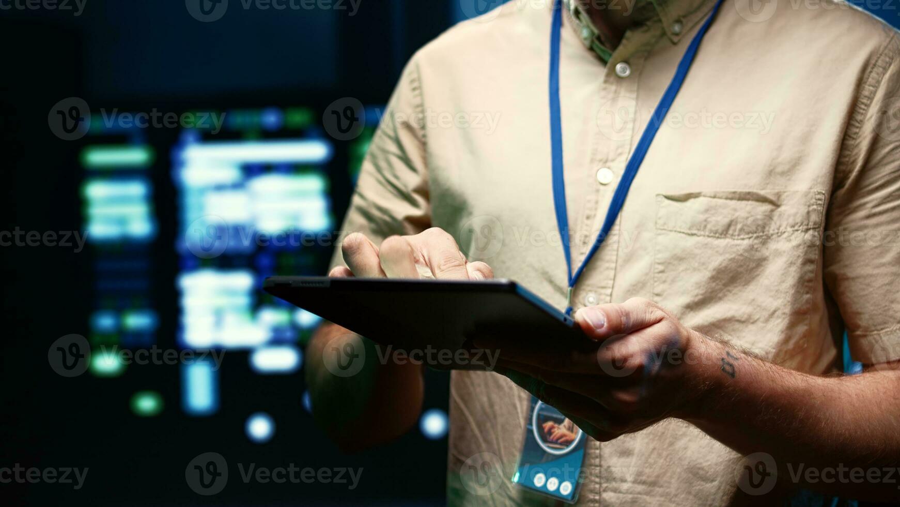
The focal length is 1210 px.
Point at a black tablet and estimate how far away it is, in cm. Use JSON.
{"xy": [429, 314], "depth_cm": 80.2}
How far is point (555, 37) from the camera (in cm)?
106.3
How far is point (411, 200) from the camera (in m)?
1.070
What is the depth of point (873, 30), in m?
0.964
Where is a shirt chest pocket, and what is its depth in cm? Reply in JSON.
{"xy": [740, 264], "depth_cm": 95.6}
